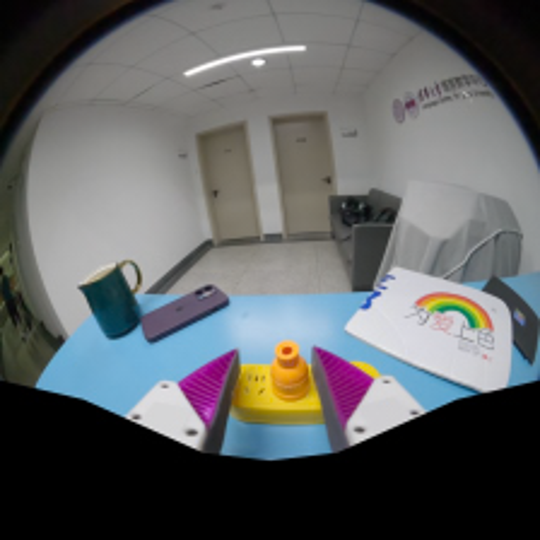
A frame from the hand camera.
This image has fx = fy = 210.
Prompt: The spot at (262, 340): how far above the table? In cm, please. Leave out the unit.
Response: 0.0

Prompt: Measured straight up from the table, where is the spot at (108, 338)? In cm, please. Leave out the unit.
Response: 0.0

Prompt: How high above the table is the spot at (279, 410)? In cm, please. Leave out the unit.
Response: 3.2

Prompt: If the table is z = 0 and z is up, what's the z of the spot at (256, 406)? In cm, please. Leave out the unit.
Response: 3.5

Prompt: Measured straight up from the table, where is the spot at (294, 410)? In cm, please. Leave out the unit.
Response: 3.2

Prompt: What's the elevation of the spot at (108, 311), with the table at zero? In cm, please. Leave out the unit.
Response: 5.7

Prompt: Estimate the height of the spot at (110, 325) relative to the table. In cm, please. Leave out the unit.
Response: 3.1

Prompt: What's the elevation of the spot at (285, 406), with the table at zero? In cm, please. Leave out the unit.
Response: 3.4

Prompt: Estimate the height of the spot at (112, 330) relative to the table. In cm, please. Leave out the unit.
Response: 2.2

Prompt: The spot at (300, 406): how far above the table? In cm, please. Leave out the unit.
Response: 3.4

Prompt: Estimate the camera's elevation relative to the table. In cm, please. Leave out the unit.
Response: 20.2

